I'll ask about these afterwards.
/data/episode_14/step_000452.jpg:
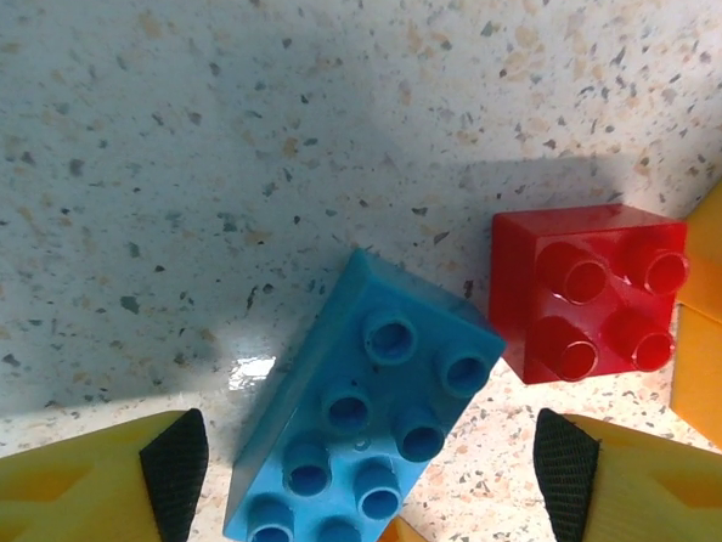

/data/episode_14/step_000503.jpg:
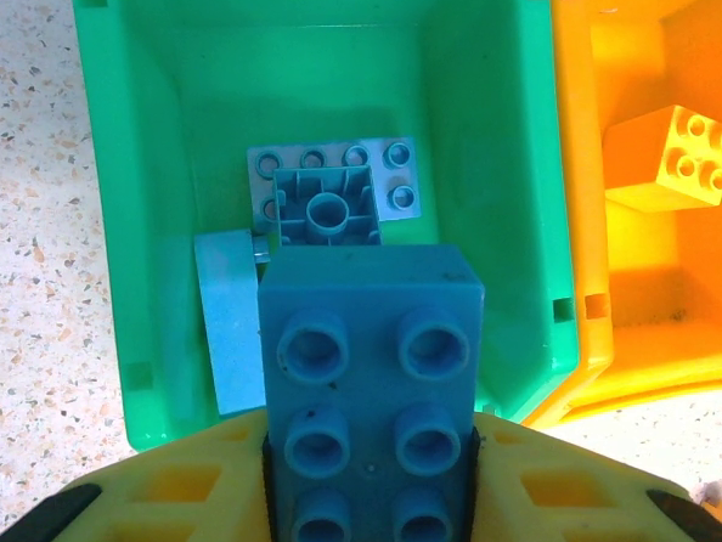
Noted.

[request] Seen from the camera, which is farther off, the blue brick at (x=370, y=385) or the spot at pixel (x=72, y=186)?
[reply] spot at pixel (x=72, y=186)
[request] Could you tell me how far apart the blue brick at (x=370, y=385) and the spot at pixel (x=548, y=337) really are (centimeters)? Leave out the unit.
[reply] 7.9
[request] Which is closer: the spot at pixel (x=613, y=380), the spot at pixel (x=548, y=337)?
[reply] spot at pixel (x=548, y=337)
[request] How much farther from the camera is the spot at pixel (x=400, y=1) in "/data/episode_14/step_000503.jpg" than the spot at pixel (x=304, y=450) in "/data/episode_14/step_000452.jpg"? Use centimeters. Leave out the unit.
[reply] 8.1
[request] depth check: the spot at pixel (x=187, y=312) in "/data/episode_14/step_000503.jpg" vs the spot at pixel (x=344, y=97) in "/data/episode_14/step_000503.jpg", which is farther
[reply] spot at pixel (x=344, y=97) in "/data/episode_14/step_000503.jpg"
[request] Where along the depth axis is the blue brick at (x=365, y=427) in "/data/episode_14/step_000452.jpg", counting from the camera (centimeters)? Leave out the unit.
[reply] 8.8
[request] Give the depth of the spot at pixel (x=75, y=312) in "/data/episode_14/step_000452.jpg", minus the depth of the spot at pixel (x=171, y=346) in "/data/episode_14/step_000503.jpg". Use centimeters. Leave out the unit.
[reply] -2.8
